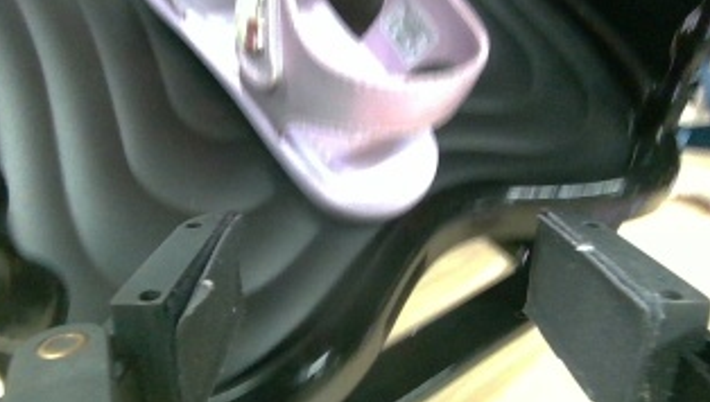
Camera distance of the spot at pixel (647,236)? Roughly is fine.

The camera is 33 cm from the spot at pixel (647,236).

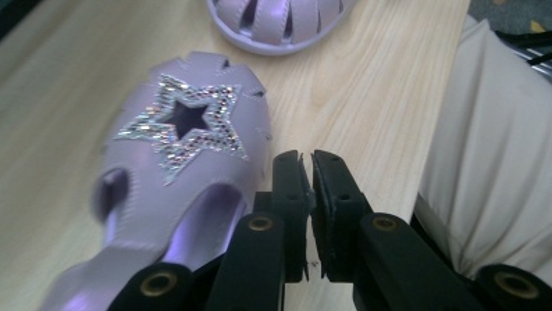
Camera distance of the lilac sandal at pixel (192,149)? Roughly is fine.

The camera is 11 cm from the lilac sandal at pixel (192,149).

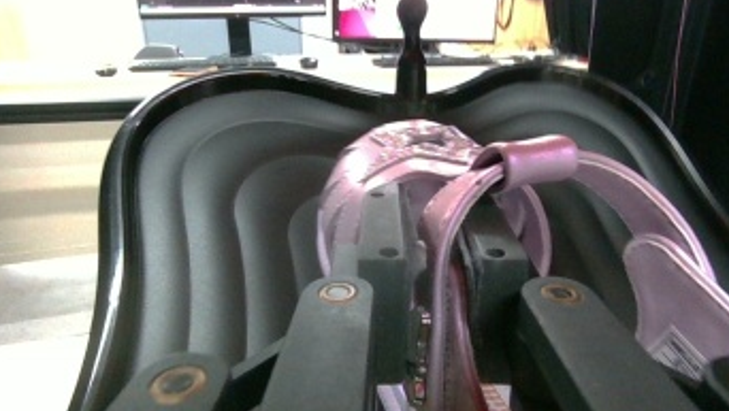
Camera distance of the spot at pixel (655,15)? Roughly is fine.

The camera is 128 cm from the spot at pixel (655,15).

